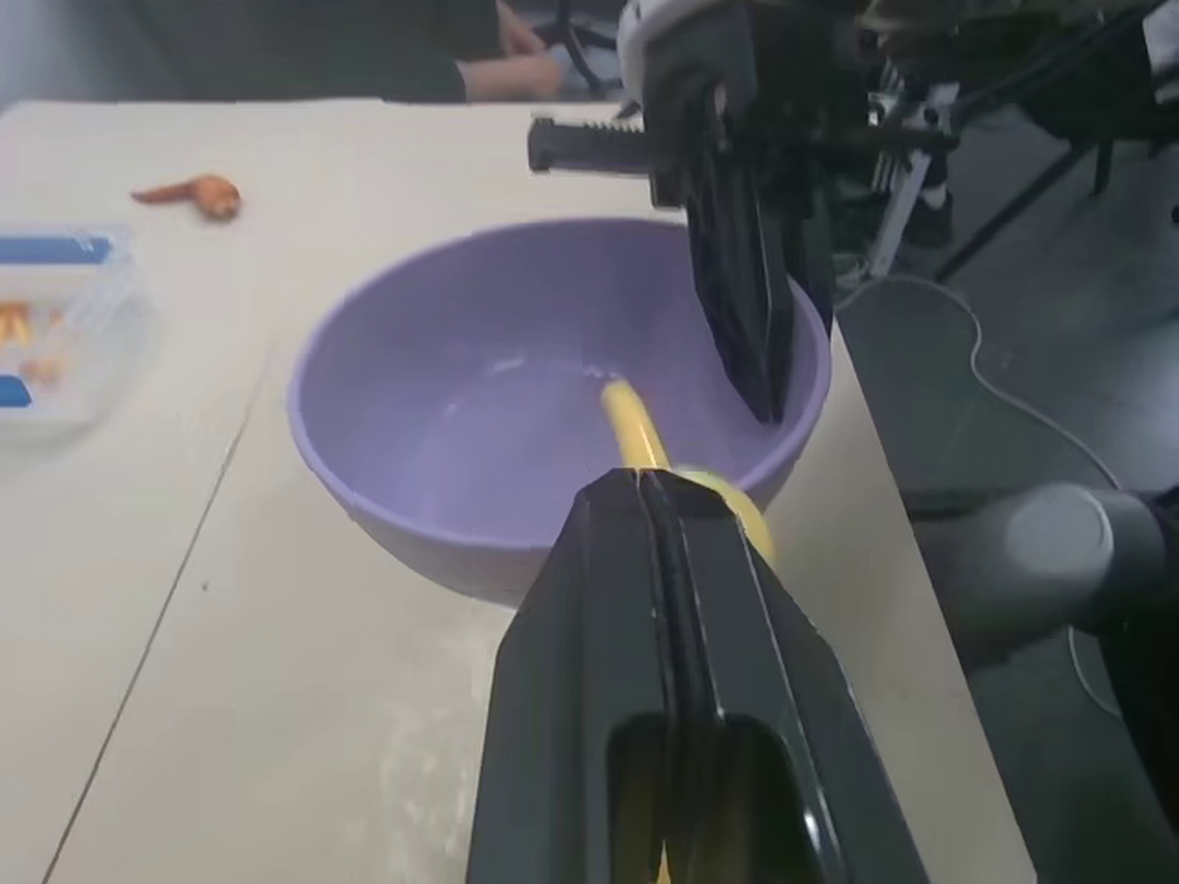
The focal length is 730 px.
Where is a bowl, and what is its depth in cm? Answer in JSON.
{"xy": [448, 415], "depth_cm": 23.2}
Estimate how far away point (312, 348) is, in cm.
20.0
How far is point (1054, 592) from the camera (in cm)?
45.7
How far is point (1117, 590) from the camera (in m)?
0.443
